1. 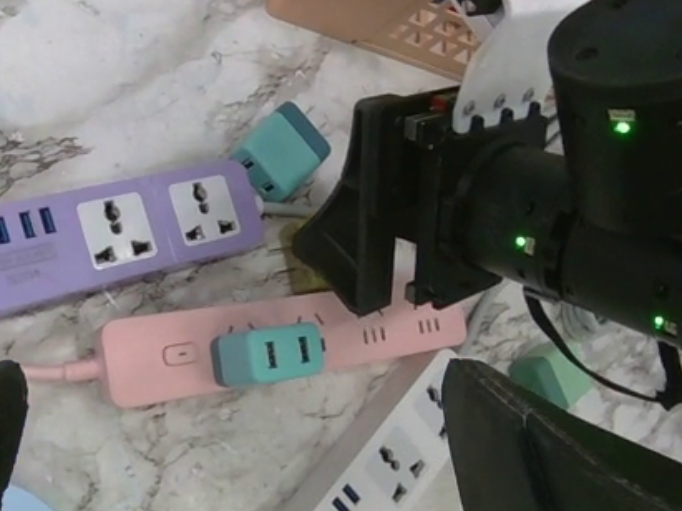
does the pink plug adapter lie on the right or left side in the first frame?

left

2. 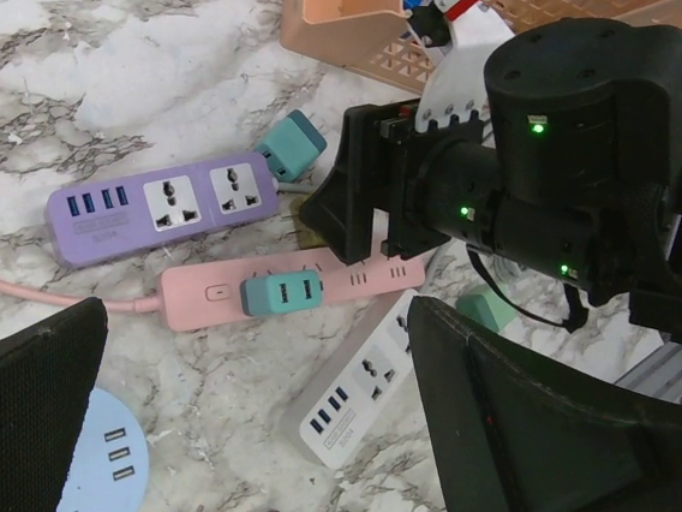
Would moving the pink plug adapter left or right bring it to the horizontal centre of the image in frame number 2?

right

